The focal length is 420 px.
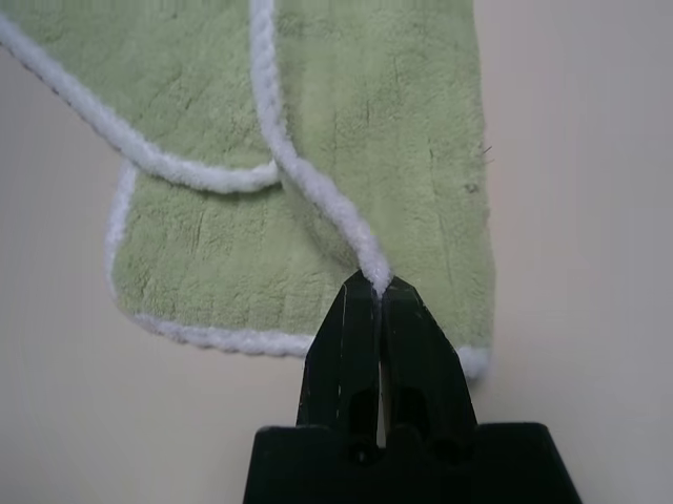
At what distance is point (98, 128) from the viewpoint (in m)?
0.17

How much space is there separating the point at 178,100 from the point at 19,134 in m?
0.08

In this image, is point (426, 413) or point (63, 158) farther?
point (63, 158)

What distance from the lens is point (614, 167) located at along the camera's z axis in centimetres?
17.6

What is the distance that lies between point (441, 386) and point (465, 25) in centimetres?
17.2

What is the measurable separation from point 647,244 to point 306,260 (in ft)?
0.47

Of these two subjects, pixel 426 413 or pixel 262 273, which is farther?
pixel 262 273

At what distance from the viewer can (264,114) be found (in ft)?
0.50

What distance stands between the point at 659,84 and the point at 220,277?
21.1 cm

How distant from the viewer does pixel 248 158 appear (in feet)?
0.50

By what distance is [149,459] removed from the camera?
14.9 cm

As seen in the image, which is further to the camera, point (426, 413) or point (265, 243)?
point (265, 243)

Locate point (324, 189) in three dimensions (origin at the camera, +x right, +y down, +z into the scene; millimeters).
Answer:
(-2, -22, 140)

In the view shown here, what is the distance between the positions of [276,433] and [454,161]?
0.412ft

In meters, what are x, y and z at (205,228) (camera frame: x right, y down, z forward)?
(-0.046, -0.009, 0.153)

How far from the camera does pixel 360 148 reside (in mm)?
155

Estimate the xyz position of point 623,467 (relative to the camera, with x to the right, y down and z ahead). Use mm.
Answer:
(109, 79, 152)

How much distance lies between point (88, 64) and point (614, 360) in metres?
0.25

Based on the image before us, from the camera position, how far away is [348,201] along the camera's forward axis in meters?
0.14

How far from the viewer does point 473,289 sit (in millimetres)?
152

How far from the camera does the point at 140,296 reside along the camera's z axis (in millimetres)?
158
